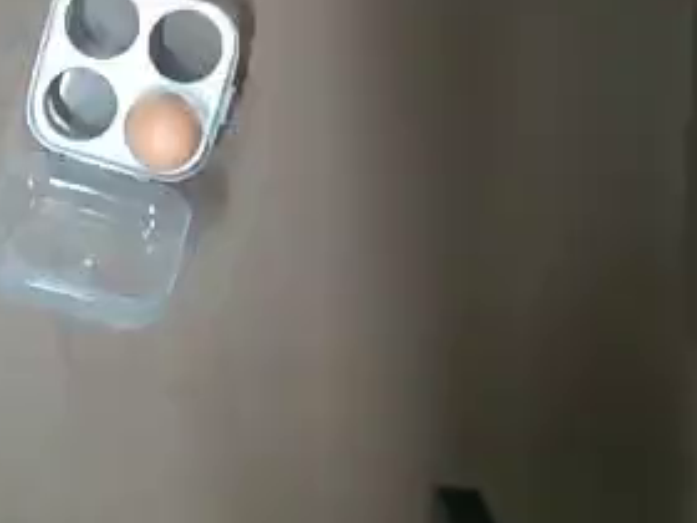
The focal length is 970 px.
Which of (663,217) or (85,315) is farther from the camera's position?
(663,217)

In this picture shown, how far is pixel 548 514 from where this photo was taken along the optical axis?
2.138 ft

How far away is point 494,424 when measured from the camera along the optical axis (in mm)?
629

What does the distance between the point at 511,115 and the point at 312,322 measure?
0.169m

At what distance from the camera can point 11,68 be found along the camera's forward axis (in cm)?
52.9

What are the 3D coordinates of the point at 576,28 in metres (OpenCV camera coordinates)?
(0.127, -0.133, 0.563)

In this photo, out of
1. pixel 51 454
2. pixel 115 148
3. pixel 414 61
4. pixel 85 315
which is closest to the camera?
pixel 85 315

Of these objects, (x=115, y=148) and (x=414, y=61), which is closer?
(x=115, y=148)

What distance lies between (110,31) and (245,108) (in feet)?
0.292

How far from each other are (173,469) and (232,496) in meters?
0.042

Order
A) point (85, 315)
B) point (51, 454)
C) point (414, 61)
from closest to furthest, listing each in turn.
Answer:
point (85, 315)
point (414, 61)
point (51, 454)

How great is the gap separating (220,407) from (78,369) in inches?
3.58

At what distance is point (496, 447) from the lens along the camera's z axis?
63.4 centimetres

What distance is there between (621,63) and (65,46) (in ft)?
1.031

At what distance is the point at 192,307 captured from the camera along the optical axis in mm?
584

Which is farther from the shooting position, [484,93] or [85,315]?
[484,93]

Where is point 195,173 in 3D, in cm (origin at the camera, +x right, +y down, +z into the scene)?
(-8.4, -4.9, 52.4)

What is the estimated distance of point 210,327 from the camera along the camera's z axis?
58.9 cm

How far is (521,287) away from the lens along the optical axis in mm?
605

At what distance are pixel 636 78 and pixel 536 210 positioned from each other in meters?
0.094

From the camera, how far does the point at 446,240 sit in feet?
1.938

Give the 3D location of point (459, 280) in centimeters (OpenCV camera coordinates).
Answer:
(6.4, 1.0, 59.9)

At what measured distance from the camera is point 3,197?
0.518 meters
